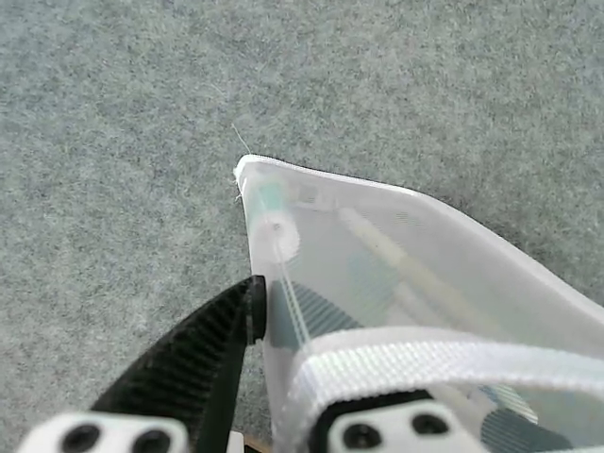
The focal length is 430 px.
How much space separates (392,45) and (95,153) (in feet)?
0.659

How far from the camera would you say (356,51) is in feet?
0.924

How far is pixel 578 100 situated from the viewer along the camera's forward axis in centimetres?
30.4

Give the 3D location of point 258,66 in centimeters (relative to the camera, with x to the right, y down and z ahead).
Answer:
(-2.1, -9.9, 27.3)

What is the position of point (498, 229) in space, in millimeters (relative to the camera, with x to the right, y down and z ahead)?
(143, 5, 297)

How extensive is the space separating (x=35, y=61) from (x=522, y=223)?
33.0cm

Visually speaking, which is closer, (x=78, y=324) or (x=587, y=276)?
(x=78, y=324)

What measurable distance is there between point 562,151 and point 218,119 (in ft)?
0.785

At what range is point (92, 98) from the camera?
0.260 m

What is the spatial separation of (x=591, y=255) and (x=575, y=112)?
0.102 metres

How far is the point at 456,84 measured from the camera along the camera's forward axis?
0.956ft

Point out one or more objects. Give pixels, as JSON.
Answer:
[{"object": "long pale stick", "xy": [415, 274]}, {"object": "white woven band", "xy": [444, 351]}]

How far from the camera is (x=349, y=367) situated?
8.7cm

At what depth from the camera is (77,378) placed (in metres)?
0.261

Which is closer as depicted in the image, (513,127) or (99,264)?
(99,264)

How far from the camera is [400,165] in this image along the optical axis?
0.287 m

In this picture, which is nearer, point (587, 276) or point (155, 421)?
point (155, 421)

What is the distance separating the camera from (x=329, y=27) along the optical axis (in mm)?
279
